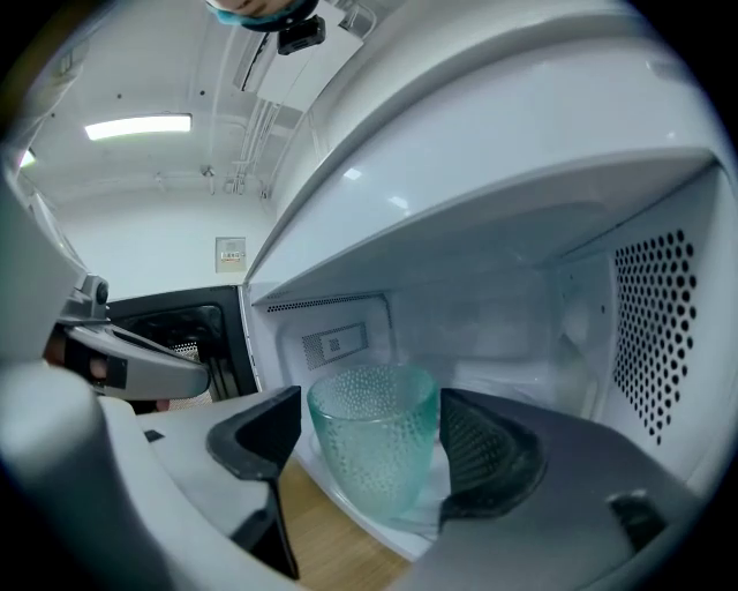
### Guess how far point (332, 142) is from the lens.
112.7cm

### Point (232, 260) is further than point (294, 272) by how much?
193.1cm

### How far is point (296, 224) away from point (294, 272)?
2.2cm

